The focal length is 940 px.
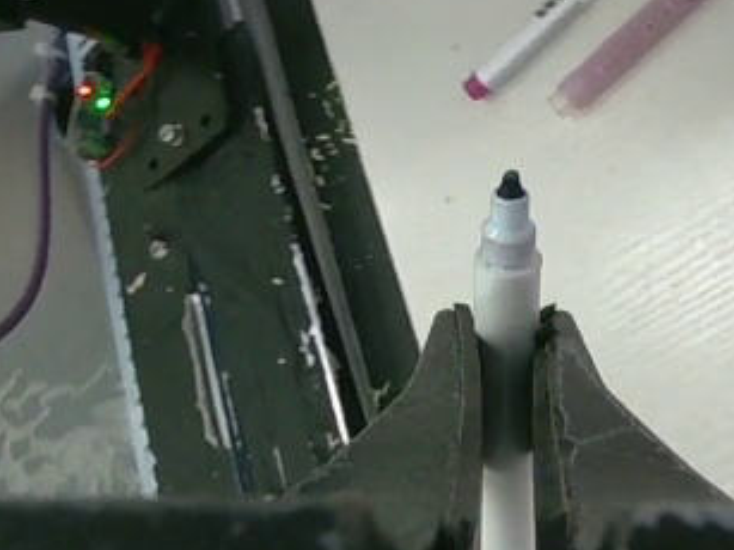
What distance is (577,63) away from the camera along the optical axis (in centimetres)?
31.1

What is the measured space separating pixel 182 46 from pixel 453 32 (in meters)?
0.155

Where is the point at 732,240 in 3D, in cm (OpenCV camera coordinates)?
(11.0, -1.0, 26.7)

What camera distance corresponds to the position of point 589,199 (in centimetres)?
30.3

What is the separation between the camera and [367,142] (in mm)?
378

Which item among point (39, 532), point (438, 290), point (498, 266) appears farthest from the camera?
point (438, 290)

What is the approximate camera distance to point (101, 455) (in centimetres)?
47.2

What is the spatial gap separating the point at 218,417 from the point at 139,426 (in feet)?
0.188

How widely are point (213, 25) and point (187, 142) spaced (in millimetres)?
56

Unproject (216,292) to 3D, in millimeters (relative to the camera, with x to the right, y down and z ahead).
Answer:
(-64, 7, 426)

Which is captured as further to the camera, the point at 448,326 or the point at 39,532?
the point at 448,326

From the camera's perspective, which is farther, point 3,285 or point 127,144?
point 3,285

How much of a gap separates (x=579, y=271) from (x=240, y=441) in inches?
6.81

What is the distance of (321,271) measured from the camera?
1.294 feet

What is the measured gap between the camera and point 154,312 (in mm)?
454

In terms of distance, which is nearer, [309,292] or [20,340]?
[309,292]

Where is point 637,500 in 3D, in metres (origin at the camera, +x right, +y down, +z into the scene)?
(0.022, 0.018, 0.074)

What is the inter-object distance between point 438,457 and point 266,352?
0.317m

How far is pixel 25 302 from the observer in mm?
533

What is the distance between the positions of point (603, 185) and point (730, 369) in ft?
0.241

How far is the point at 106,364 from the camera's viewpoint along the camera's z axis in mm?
478

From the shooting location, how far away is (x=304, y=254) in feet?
1.294

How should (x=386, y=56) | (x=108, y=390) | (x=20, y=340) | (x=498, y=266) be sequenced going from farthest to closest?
(x=20, y=340) > (x=108, y=390) > (x=386, y=56) > (x=498, y=266)
